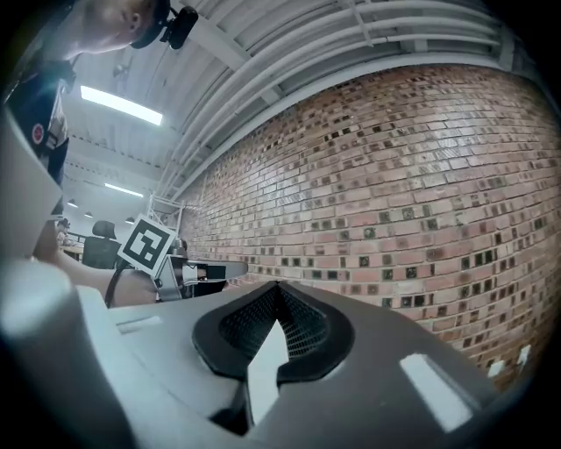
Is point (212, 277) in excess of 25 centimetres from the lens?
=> No.
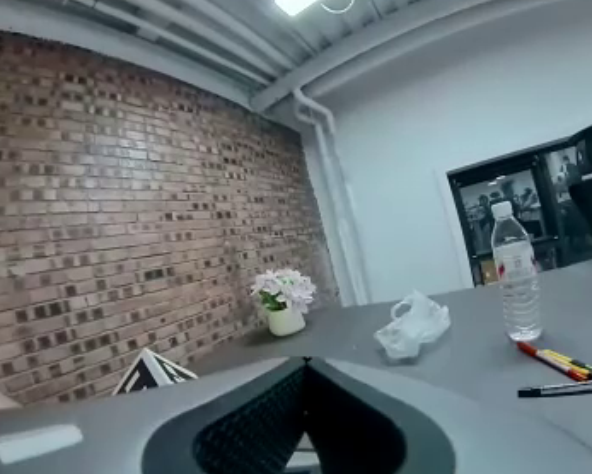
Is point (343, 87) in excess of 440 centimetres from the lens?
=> No.
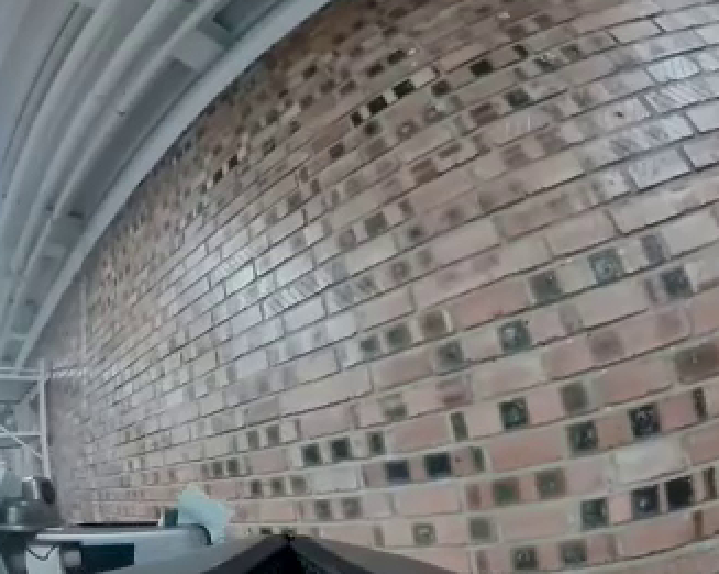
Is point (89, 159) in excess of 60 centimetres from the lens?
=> Yes.
